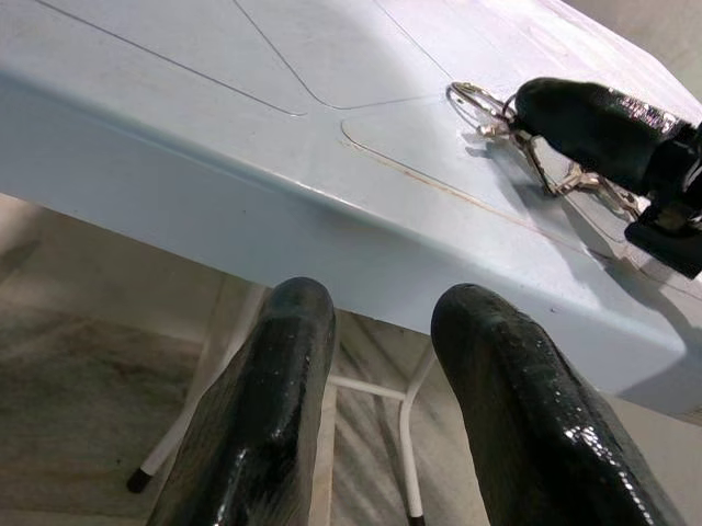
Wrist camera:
In camera coordinates, the surface at <457, 370> has a depth of 0.09 meters.
The distance of the surface at <284, 190> from the surface at <613, 35> is about 0.84 meters.
The camera sees the surface at <361, 287> at a depth of 0.15 meters.
In terms of distance to the camera, between the surface at <263, 264> and the surface at <613, 35> the larger belongs to the surface at <613, 35>.
Compared with the surface at <551, 344>, the surface at <284, 190> is farther from the lens by 0.05 meters.
